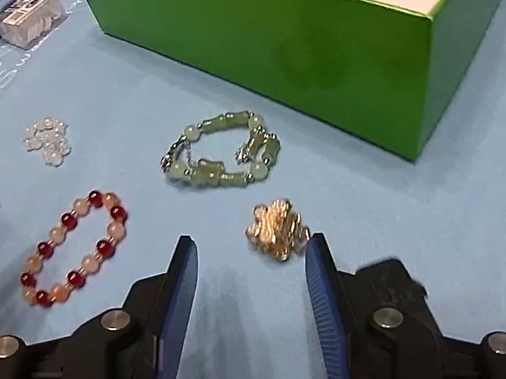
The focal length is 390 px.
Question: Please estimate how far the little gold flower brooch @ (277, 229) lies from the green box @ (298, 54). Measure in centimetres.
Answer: About 7 cm

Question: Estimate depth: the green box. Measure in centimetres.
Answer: About 16 cm

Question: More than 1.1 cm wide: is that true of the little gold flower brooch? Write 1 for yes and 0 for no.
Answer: 1

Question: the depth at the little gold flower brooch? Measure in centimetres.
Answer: About 14 cm

